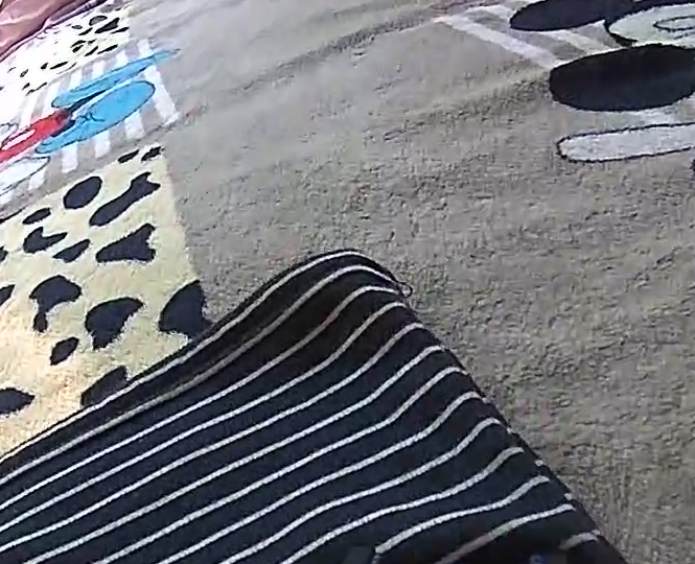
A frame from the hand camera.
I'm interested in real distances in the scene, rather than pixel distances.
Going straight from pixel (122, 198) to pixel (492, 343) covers 24 cm.
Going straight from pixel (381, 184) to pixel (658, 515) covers 18 cm.
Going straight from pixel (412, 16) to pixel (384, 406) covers 34 cm.
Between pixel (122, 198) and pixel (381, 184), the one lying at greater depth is pixel (122, 198).
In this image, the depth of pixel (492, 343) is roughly 22 cm.
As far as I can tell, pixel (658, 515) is 15 cm from the camera.
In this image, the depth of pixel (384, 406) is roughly 20 cm.
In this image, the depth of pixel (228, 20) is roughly 63 cm.
